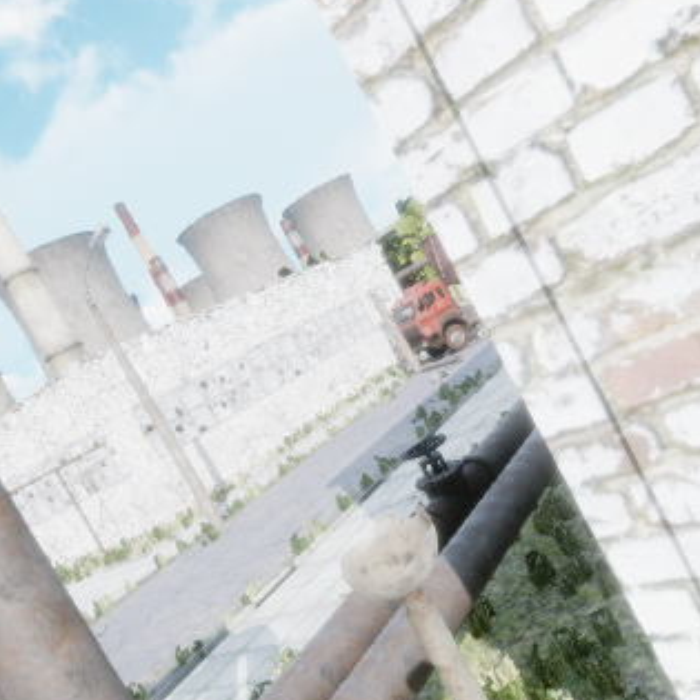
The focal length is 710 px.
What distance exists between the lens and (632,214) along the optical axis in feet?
8.35

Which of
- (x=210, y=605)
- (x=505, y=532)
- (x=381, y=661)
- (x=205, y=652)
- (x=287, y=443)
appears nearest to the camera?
(x=381, y=661)

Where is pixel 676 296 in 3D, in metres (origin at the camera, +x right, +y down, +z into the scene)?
(1.13, -0.17, 2.55)

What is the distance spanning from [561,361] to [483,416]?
16.7 m

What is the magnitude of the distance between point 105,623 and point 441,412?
1194cm

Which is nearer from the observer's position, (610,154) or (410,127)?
(610,154)

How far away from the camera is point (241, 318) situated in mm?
36974

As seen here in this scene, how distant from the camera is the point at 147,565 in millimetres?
23706

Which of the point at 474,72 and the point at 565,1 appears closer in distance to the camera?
the point at 565,1

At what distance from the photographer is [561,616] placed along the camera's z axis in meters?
7.73

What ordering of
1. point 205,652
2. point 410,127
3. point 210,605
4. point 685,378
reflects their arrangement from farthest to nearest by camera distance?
point 210,605, point 205,652, point 410,127, point 685,378

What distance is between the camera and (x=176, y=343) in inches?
1299

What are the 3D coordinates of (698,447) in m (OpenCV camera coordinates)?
(1.28, 0.37, 2.65)

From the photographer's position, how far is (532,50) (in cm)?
255

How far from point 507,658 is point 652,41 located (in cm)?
602

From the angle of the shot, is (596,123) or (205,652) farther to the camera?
(205,652)

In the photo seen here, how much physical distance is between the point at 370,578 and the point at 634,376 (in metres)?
1.28

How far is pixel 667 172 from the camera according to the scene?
246cm

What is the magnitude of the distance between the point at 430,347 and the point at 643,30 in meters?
33.8

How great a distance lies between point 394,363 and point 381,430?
2058 cm

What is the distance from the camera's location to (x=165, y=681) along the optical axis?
11.9 meters

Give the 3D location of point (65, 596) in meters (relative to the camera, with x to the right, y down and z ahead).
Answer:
(-1.72, 1.50, 4.10)

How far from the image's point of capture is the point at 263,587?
566 inches
